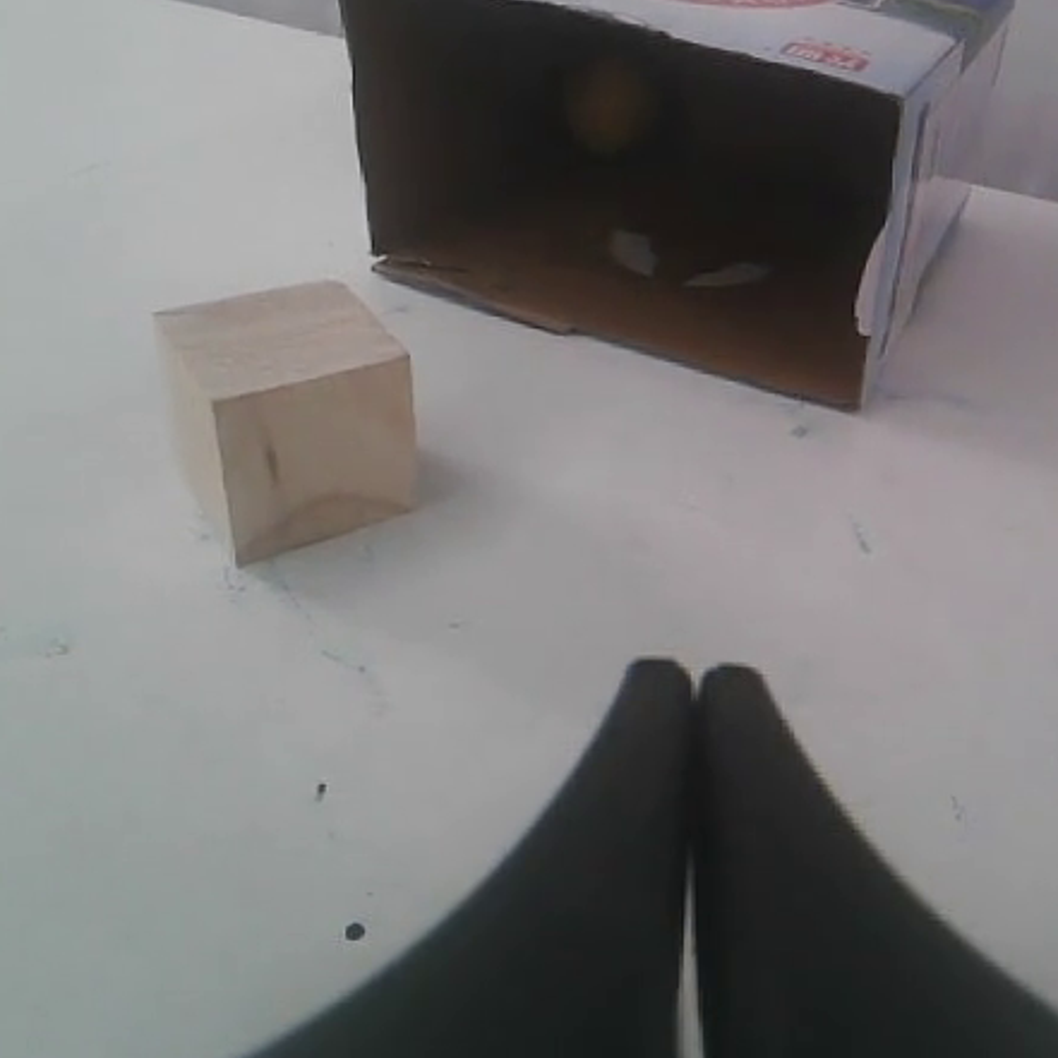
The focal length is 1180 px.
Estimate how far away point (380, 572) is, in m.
0.38
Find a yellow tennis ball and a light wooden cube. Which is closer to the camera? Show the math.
Yellow tennis ball: at (610, 99), depth ≈ 64.2 cm
Light wooden cube: at (291, 382), depth ≈ 35.4 cm
Compare the depths: 35.4 < 64.2
Closer to the camera: light wooden cube
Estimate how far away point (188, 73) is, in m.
0.73
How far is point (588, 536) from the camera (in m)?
0.40
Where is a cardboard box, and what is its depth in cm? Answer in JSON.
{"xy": [668, 135], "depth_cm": 65.5}
